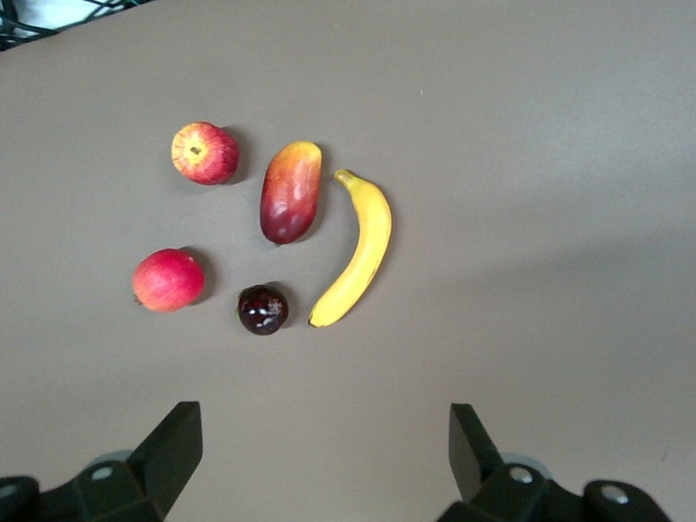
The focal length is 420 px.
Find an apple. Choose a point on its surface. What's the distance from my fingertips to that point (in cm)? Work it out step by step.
Where the fingertips would meet: at (325, 425), depth ≈ 16.4 cm
Apple: at (203, 152), depth ≈ 46.7 cm
Forward = object depth - fingertip depth = 46.7 - 16.4 = 30.3 cm
Right of the fingertips ≈ -15.4 cm
Down from the fingertips ≈ -18.8 cm
Total distance = √(forward² + right² + down²) = √(30.3² + (-15.4)² + (-18.8)²) = 38.8 cm
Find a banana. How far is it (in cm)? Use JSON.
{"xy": [358, 252], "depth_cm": 48.7}
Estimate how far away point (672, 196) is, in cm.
47.6
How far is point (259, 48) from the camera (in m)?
0.51
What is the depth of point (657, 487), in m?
0.52
